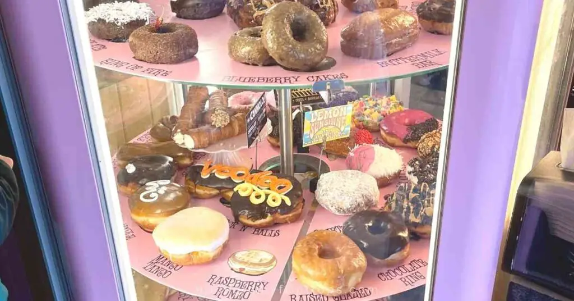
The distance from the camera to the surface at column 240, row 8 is 1135 millimetres.
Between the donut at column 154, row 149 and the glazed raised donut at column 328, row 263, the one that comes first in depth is the glazed raised donut.
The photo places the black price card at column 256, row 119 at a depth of 1191 millimetres.
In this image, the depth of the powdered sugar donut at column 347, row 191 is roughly 1153 millimetres.
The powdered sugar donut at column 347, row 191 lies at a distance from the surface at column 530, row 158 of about 387 millimetres.
